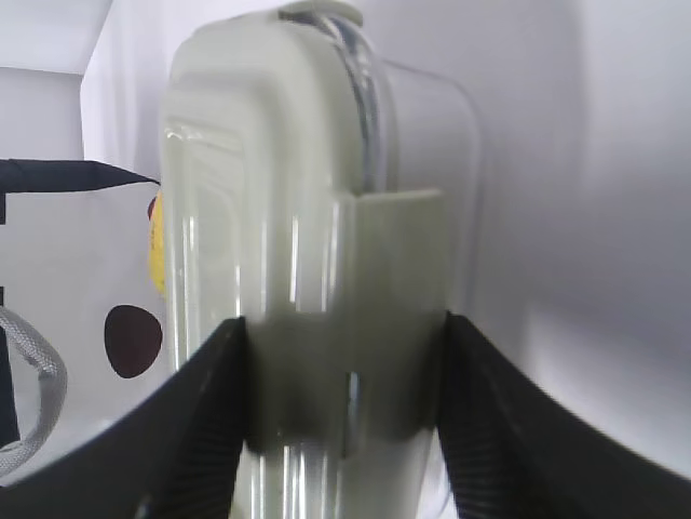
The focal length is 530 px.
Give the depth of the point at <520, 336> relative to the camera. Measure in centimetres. approx. 13.3 centimetres
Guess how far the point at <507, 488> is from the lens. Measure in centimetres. approx. 7.1 centimetres
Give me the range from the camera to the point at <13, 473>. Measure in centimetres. approx. 31.6 centimetres
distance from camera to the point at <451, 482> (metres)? approx. 0.104 metres
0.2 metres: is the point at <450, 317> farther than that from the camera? nope
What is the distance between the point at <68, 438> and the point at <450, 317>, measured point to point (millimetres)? approx. 332 millimetres
